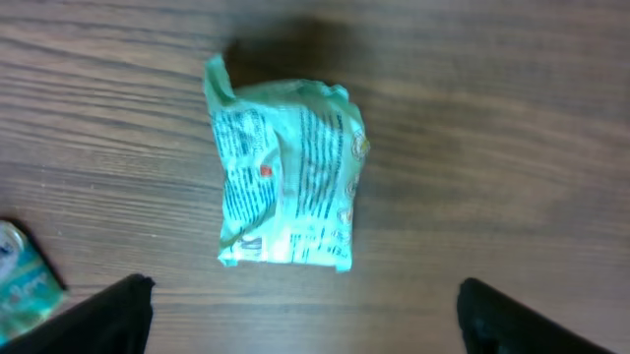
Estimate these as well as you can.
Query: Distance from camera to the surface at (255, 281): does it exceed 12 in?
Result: No
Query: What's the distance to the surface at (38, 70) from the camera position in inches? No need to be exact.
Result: 6 in
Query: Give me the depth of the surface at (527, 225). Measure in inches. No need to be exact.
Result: 8 in
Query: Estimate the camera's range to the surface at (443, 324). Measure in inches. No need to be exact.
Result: 10 in
